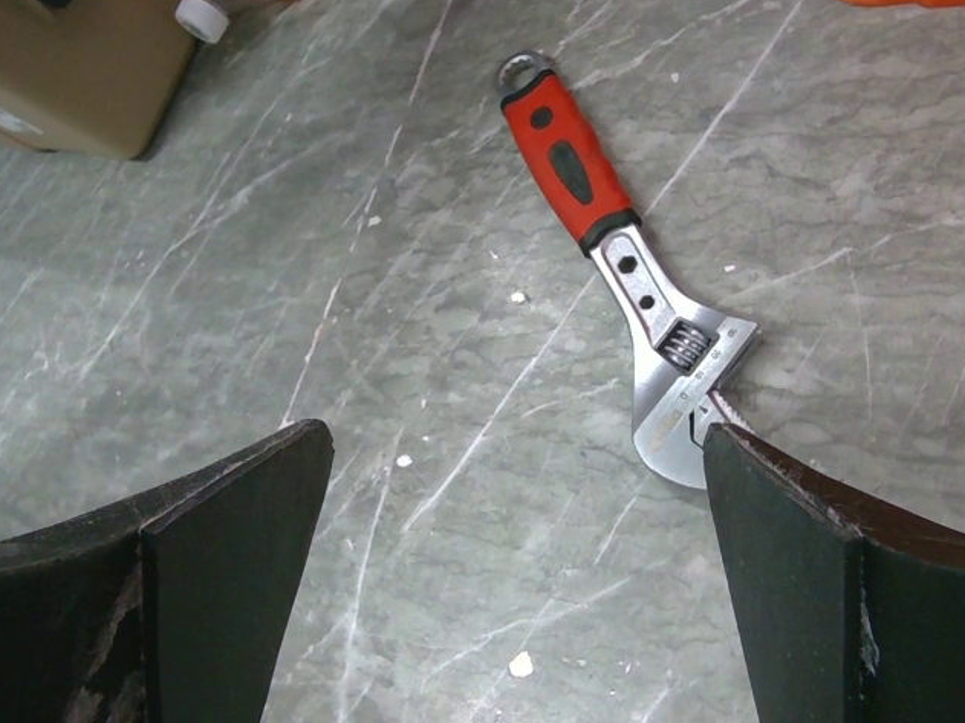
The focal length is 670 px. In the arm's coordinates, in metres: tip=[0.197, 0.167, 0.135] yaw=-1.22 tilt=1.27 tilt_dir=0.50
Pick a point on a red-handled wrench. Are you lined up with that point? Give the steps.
Red-handled wrench: at (695, 341)
Going straight down, the gripper lands at: (670, 508)
Gap right in the picture: about 0.017 m
Gap up in the picture: about 0.062 m
Picture right, in the arm's axes = (cos(yaw), sin(yaw)) = (cos(-1.22), sin(-1.22)) = (0.344, -0.939)
Picture up, in the arm's axes = (-sin(yaw), cos(yaw)) = (0.939, 0.344)
Move = gap right * picture right + gap up * picture up = 0.017 * (0.344, -0.939) + 0.062 * (0.939, 0.344) = (0.064, 0.005) m
Target = tip + move = (0.197, 0.167) + (0.064, 0.005) = (0.261, 0.172) m
Distance to move = sqrt(0.064^2 + 0.005^2) = 0.064 m
Lined up (within 0.02 m)? 0.064 >= 0.02, so no
